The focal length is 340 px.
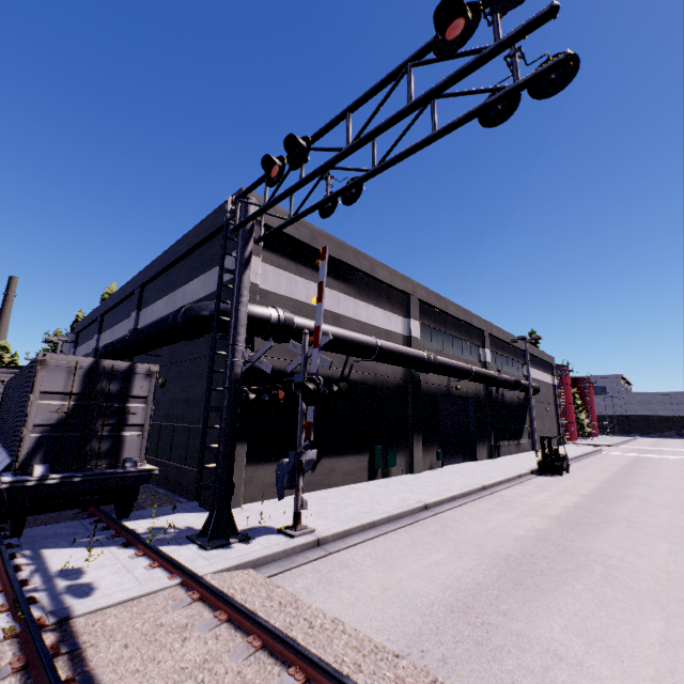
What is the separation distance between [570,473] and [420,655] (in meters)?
21.3

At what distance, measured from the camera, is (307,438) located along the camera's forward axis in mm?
8820

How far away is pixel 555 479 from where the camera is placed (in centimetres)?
1897

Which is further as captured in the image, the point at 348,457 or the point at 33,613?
the point at 348,457

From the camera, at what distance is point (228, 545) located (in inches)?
300

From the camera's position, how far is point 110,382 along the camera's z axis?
337 inches

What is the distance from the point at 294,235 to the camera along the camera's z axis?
13.9 meters

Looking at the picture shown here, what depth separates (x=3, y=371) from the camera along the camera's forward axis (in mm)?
17422

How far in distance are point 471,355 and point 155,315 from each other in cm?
2152

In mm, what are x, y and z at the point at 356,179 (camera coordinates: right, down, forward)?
(307, -3466, 7273)

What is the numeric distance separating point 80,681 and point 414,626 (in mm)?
4289

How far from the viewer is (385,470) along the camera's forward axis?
16.6 metres

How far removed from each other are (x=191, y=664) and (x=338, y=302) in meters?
13.0

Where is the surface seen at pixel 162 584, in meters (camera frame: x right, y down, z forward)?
(-3.03, 4.09, 5.79)

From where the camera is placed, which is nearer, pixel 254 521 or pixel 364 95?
pixel 364 95

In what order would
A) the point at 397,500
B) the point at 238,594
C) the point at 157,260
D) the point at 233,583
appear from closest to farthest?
the point at 238,594, the point at 233,583, the point at 397,500, the point at 157,260

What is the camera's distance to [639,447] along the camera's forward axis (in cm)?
4634

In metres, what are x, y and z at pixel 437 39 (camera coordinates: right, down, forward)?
(1.36, -4.31, 4.86)

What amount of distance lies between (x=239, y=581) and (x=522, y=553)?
6.59m

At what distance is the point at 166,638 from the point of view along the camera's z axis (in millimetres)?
4535

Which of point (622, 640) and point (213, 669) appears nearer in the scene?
point (213, 669)

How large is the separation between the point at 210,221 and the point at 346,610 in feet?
44.9

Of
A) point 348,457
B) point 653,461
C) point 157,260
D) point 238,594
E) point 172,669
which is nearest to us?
point 172,669
